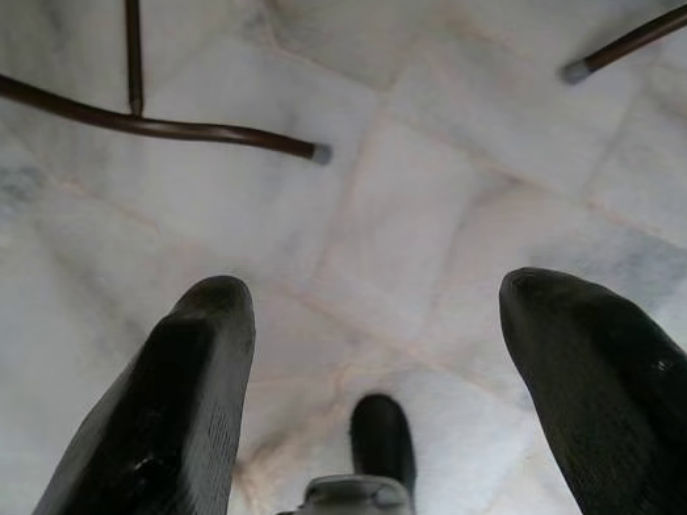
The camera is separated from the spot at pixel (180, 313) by 8.0 cm.
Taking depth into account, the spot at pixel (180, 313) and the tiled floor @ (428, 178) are 62.3 cm apart.
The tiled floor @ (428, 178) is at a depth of 67.8 cm.
